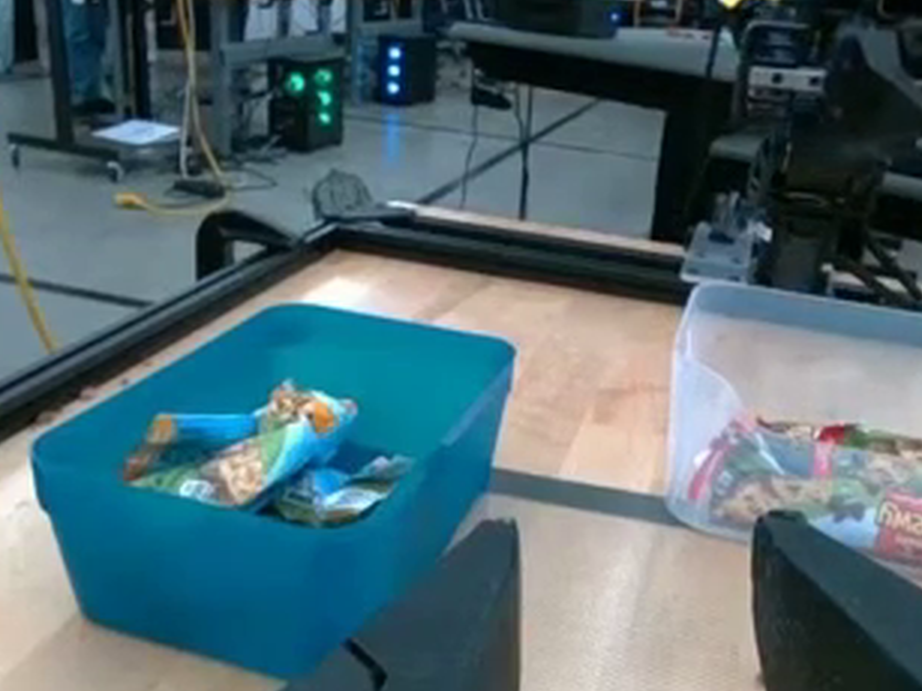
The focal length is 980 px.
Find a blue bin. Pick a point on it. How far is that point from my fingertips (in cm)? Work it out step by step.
Where the fingertips would meet: pixel (629, 547), depth ≈ 11.0 cm
Blue bin: pixel (235, 587), depth ≈ 31.5 cm
Ahead = object depth - fingertip depth = 31.5 - 11.0 = 20.5 cm
Right of the fingertips ≈ -10.9 cm
Down from the fingertips ≈ 4.9 cm
Distance = √(ahead² + right² + down²) = √(20.5² + (-10.9)² + 4.9²) = 23.7 cm
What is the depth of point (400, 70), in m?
4.863
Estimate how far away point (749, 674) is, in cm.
35.5
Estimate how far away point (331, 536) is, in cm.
30.4
